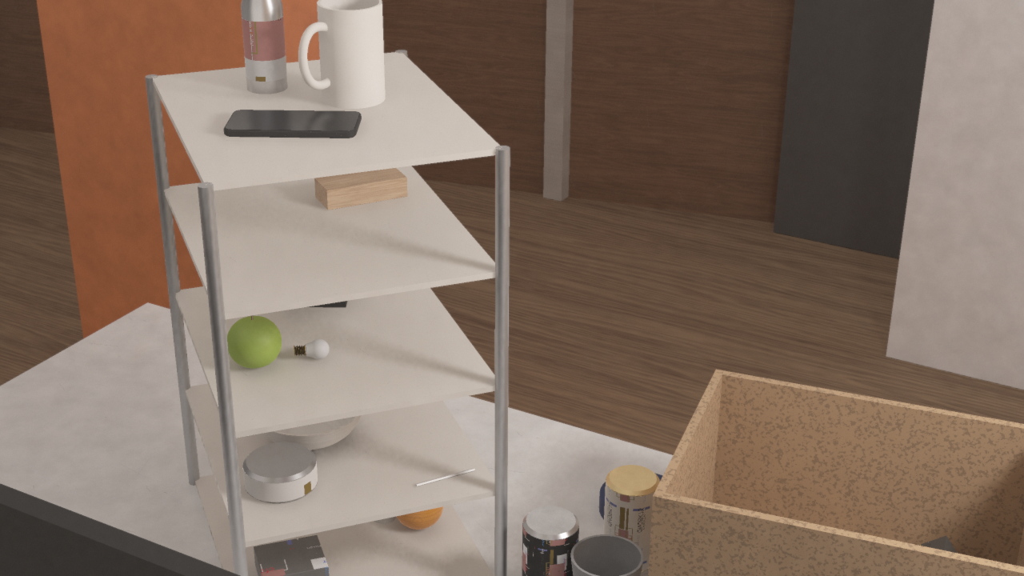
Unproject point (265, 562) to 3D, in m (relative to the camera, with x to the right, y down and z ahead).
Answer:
(-0.299, 0.332, 1.749)

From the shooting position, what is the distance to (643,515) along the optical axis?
1.752 m

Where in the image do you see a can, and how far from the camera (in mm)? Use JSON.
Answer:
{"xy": [280, 472], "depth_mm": 1658}

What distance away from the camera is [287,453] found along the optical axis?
1695mm

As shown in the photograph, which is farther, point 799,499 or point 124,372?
point 124,372

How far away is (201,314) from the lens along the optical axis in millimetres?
1780

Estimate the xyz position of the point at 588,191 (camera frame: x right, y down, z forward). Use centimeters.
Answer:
(26.0, -32.8, 491.9)

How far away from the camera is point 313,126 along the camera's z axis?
153.7cm

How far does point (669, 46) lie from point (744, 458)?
2.962 metres

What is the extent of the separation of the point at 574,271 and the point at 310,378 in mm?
2809

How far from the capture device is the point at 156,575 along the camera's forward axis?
1.073 metres

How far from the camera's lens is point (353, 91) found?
5.272 ft

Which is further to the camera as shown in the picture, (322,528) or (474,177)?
(474,177)

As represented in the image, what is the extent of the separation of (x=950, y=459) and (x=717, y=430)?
0.929 ft

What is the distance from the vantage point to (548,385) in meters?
3.784

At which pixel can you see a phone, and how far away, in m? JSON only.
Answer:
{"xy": [293, 124], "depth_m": 1.543}

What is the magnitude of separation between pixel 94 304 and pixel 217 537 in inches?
53.20

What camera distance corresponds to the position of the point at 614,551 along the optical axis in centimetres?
169.1

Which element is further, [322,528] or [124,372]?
[124,372]
